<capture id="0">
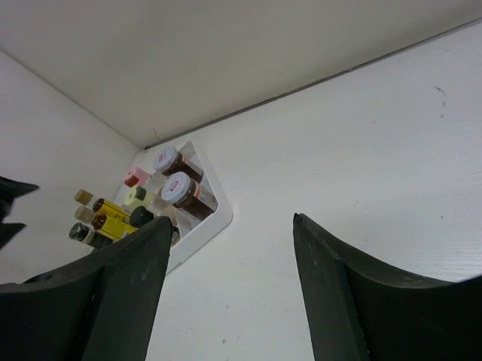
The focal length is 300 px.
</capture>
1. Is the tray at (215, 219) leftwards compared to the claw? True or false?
True
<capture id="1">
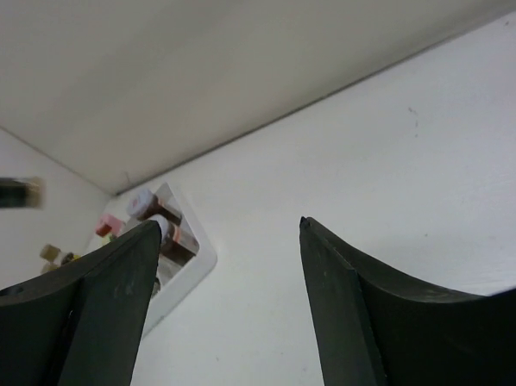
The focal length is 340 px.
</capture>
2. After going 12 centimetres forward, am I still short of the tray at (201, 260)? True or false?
True
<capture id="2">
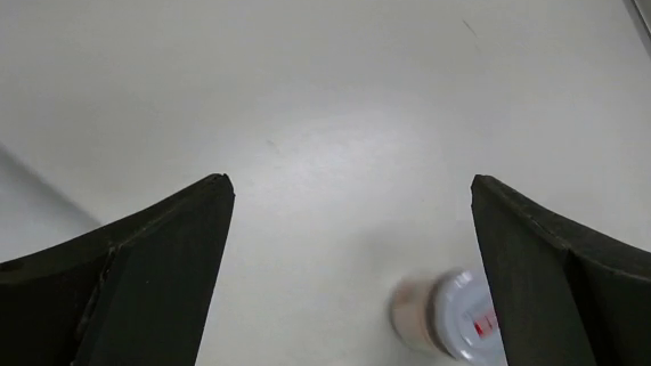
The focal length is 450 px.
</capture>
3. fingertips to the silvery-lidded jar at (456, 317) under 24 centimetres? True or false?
True
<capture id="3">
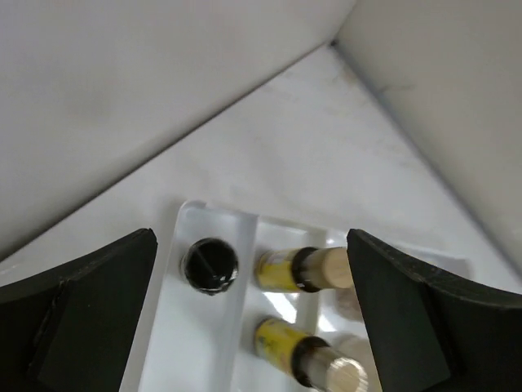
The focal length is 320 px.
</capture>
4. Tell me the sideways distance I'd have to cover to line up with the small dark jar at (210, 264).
Left: 3.5 centimetres
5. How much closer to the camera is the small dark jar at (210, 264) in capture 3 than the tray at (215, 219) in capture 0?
27.0 centimetres
